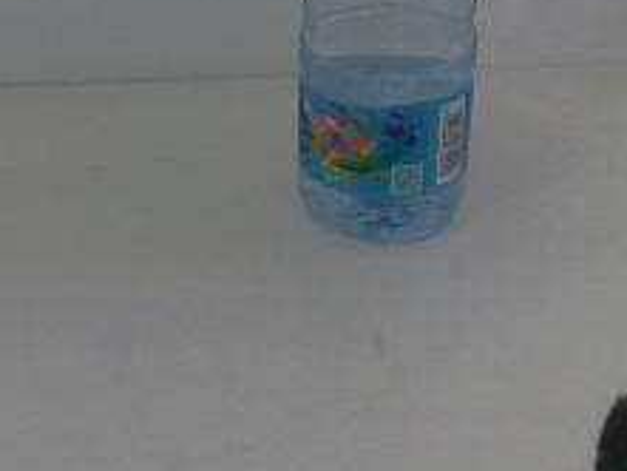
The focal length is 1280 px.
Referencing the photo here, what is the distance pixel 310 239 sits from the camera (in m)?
0.515

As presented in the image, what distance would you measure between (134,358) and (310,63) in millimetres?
130

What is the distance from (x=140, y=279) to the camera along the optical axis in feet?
1.595

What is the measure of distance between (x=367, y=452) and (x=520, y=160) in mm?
214

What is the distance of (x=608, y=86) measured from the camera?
0.650 meters

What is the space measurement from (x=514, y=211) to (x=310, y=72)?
0.111m

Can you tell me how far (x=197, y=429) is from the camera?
0.411m

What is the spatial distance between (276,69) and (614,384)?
0.904 feet

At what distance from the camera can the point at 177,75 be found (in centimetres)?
65.3

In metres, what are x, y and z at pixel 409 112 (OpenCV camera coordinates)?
(0.035, -0.045, 0.476)

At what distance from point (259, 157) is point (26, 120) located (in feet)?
0.394

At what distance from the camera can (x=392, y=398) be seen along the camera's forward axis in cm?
43.1

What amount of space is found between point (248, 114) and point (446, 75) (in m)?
0.160

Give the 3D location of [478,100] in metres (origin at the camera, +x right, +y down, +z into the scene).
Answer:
(0.078, -0.065, 0.632)

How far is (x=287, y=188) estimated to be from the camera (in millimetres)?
552

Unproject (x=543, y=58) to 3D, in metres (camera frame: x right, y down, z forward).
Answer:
(0.115, -0.090, 0.668)

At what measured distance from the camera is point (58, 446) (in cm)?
40.1

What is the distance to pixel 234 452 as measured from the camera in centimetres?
40.3
